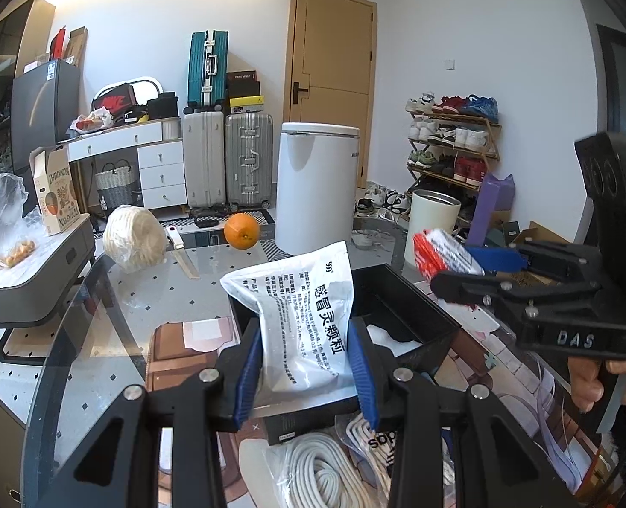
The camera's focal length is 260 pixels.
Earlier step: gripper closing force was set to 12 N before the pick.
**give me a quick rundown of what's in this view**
A gripper is holding a white packet with printed text over an open black box on a glass table, with bundles of white cord in clear bags nearby. A second gripper on the right has a red and white packet near its jaws, and an orange fruit sits toward the far side of the table. Behind that are suitcases, a white desk with drawers, a wooden door and a shoe rack.

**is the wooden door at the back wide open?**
No, it's shut.

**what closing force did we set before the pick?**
The closing force was set to 12 N.

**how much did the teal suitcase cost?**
Can't tell from a photo.

**Of the two, the black box at (411, 311) and the surface at (319, 442), which is closest to the camera?**
the surface at (319, 442)

